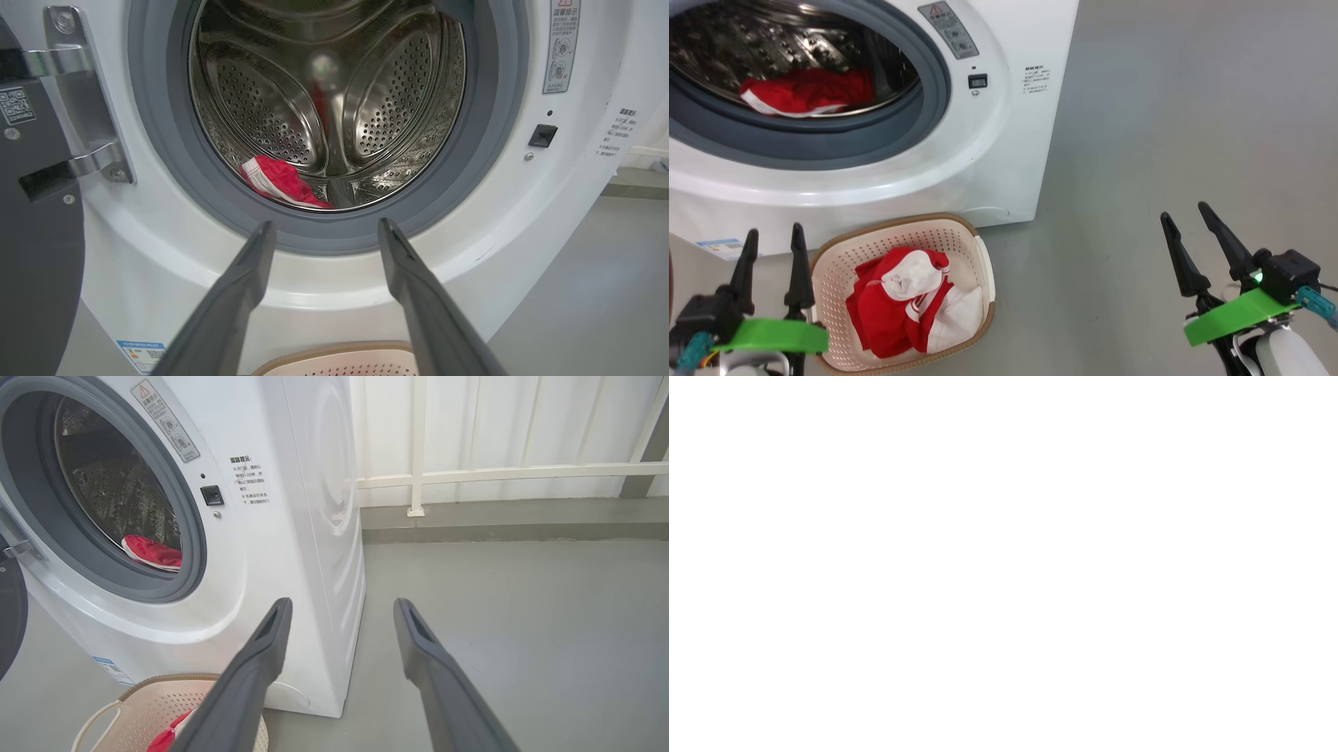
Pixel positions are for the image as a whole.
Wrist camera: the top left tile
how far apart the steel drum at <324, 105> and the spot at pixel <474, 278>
36.8cm
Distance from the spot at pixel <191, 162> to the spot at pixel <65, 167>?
8.3cm
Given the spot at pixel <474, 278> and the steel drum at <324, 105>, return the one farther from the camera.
The steel drum at <324, 105>
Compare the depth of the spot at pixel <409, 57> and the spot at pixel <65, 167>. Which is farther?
The spot at pixel <409, 57>
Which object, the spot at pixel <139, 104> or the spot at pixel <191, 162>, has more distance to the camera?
The spot at pixel <191, 162>
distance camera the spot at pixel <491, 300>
33.4cm
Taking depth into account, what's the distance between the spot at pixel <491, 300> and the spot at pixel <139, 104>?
44.3cm
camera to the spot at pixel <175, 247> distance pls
26.1cm
